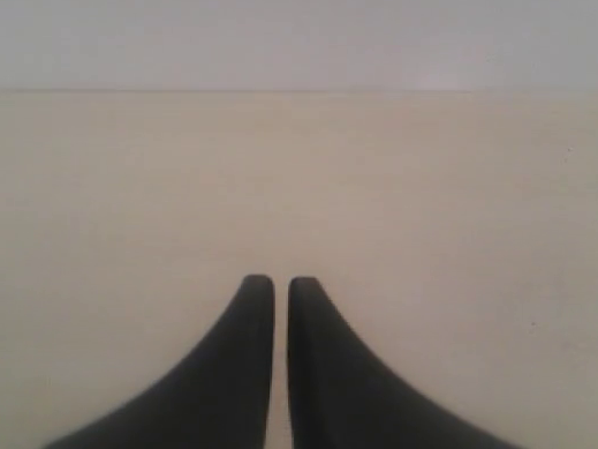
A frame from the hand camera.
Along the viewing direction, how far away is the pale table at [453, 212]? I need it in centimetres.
45.6 centimetres
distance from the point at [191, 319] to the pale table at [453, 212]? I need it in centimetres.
22.3 centimetres
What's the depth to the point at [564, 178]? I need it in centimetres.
49.5 centimetres
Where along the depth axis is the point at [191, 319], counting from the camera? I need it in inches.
14.5 inches
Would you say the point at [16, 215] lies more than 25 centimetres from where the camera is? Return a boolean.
True
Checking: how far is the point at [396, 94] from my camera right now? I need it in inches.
25.1 inches
